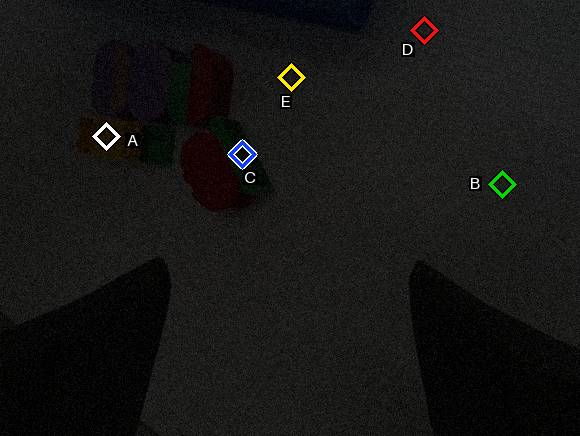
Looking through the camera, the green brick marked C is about 38 centimetres away.
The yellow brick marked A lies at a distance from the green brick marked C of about 13 centimetres.
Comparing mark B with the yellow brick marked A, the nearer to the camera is mark B.
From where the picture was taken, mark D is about 34 centimetres away.
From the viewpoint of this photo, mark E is 39 centimetres away.
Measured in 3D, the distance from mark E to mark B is 17 centimetres.
